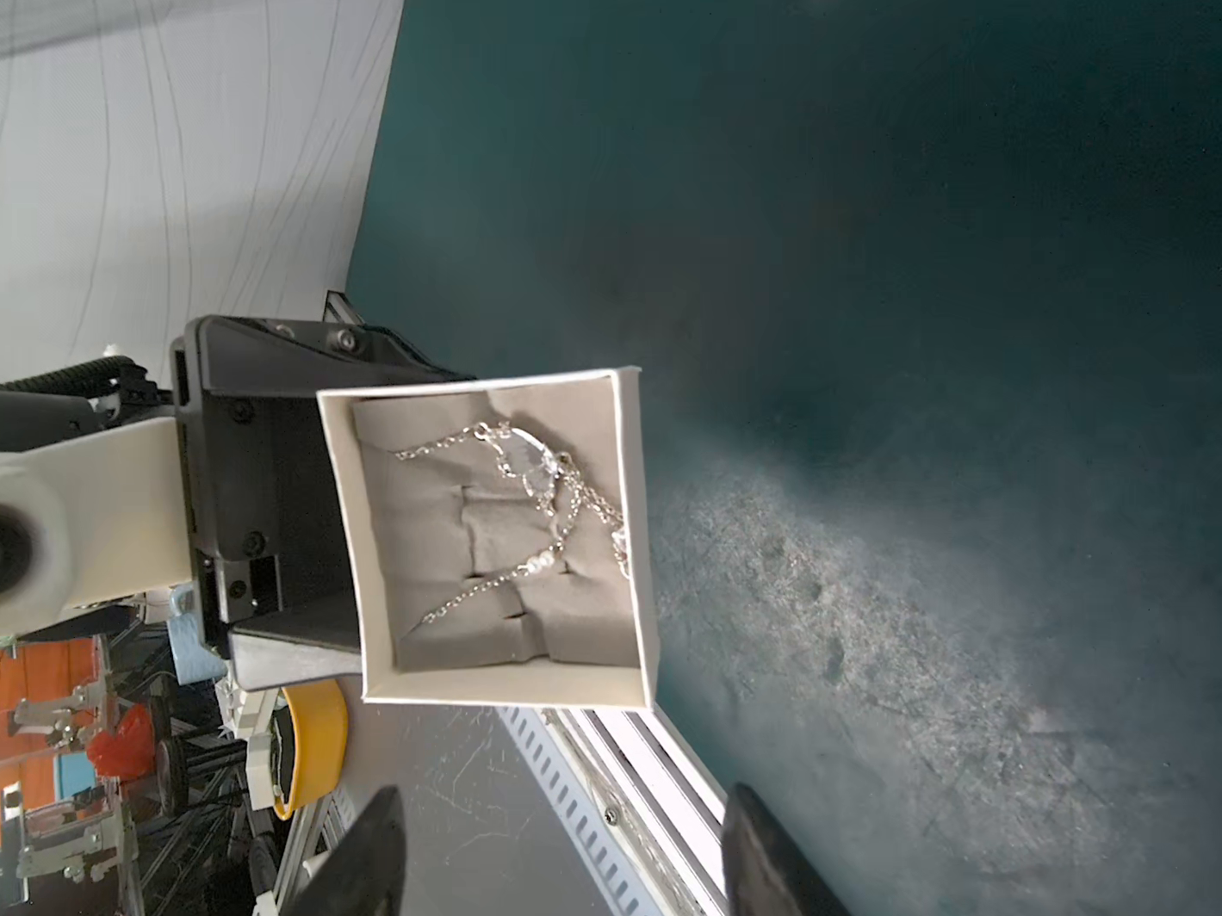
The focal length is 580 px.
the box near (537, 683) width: 7.4 cm.
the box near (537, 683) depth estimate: 14.4 cm.
